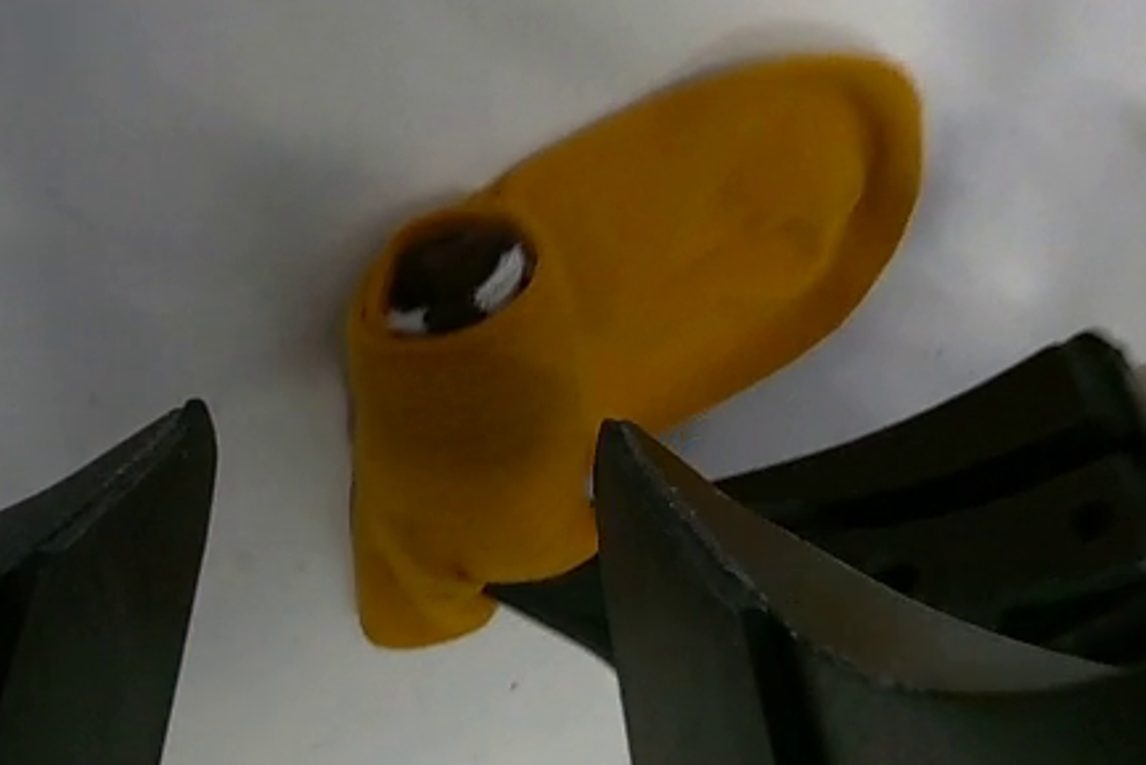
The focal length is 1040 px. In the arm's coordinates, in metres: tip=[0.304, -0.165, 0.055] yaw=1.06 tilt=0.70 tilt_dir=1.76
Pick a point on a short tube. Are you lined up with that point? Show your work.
Short tube: pixel (453, 427)
Spot straight below the gripper: (268, 312)
Offset right in the picture ≈ 0.020 m
Offset up in the picture ≈ -0.016 m
Picture right, in the arm's axes = (cos(yaw), sin(yaw)) = (cos(1.06), sin(1.06)) = (0.489, 0.872)
Picture up, in the arm's axes = (-sin(yaw), cos(yaw)) = (-0.872, 0.489)
Move = offset right * picture right + offset up * picture up = 0.020 * (0.489, 0.872) + (-0.016) * (-0.872, 0.489) = (0.024, 0.010) m
Goal = tip + move = (0.304, -0.165) + (0.024, 0.010) = (0.328, -0.155) m
Length of the move = sqrt(0.024^2 + 0.010^2) = 0.026 m
Lined up (within 0.02 m)? 0.026 >= 0.02, so no
